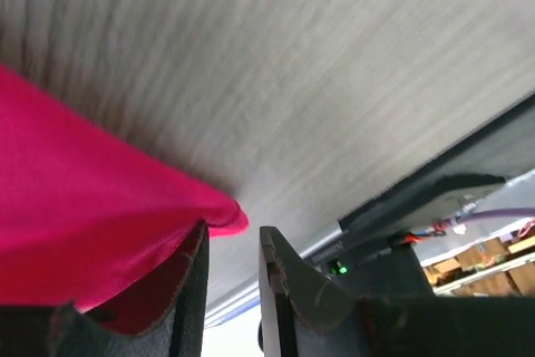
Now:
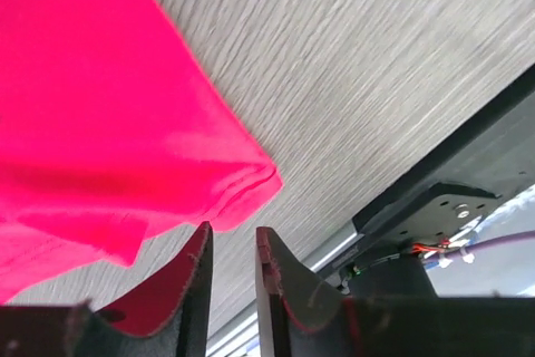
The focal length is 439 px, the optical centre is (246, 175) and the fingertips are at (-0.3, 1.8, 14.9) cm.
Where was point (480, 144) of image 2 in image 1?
[499, 138]
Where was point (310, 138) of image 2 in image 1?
[286, 170]
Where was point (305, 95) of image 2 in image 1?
[283, 127]
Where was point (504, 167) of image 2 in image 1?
[521, 153]
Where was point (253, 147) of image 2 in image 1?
[207, 194]
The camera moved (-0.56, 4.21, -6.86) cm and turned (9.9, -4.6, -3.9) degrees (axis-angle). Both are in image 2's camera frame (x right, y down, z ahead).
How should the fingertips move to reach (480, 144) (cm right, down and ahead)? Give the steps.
Same point in image 1: (499, 138)
Lens distortion: small
Without the rotation = (499, 138) rotated by (-9.9, 4.6, 3.9) degrees = (549, 234)
Parallax in y = 234 − 144 = 90 px
Pixels from centre = 234 − 175 = 59 px
Depth = (focal length × move down − pixels from centre × move ahead) ÷ parallax = (439 × 4.21 − 59 × (-6.86)) ÷ 90 = (1848.19 − (-404.74)) ÷ 90 = 2252.93 ÷ 90 = 25.0 cm
Right of the camera = (x − centre x) × depth ÷ focal length = (480 − 246) × 25.0 ÷ 439 = 13.3 cm
Down from the camera = (y − centre y) × depth ÷ focal length = (144 − 175) × 25.0 ÷ 439 = -1.8 cm
From the fingertips = (right, down, depth) − fingertips = (13.3, -1.8, 25.0) − (-0.3, 1.8, 14.9) = (13.6, -3.6, 10.1) cm
Would closing now pinch that exact spot? no
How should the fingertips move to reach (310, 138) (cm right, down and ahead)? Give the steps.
Same point in image 1: (286, 170)
Lens distortion: small
Without the rotation = (286, 170) rotated by (-9.9, 4.6, 3.9) degrees = (320, 251)
Parallax in y = 251 − 138 = 113 px
Pixels from centre = 251 − 175 = 76 px
Depth = (focal length × move down − pixels from centre × move ahead) ÷ parallax = (439 × 4.21 − 76 × (-6.86)) ÷ 113 = (1848.19 − (-521.36)) ÷ 113 = 2369.55 ÷ 113 = 21.0 cm
Right of the camera = (x − centre x) × depth ÷ focal length = (310 − 246) × 21.0 ÷ 439 = 3.1 cm
Down from the camera = (y − centre y) × depth ÷ focal length = (138 − 175) × 21.0 ÷ 439 = -1.8 cm
From the fingertips = (right, down, depth) − fingertips = (3.1, -1.8, 21.0) − (-0.3, 1.8, 14.9) = (3.4, -3.6, 6.1) cm
Would closing now pinch that exact spot? no
